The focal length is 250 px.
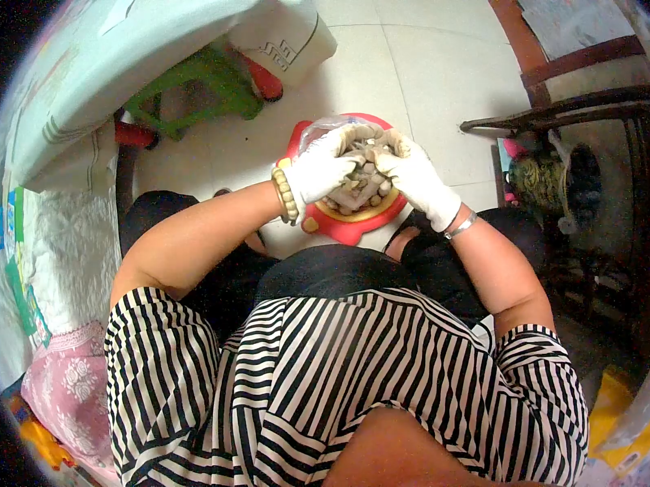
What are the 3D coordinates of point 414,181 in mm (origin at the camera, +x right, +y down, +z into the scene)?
(116, -83, 304)

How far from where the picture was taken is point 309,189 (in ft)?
0.95

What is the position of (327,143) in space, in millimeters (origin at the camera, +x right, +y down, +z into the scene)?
(1, -123, 290)

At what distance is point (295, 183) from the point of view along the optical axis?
0.28 m

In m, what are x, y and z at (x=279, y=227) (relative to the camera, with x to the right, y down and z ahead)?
(-0.129, -0.045, 0.694)

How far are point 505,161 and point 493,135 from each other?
0.335 feet

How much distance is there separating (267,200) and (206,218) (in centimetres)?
7.5

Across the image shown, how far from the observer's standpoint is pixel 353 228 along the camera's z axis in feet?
2.14

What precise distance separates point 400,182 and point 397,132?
0.08 metres

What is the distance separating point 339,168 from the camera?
11.70 inches

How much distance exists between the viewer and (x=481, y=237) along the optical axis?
283 mm

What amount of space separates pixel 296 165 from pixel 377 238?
17.41 inches

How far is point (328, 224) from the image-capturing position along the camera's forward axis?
654 millimetres

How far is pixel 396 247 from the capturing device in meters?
0.65

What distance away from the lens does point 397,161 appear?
0.31 m

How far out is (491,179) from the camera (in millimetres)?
703
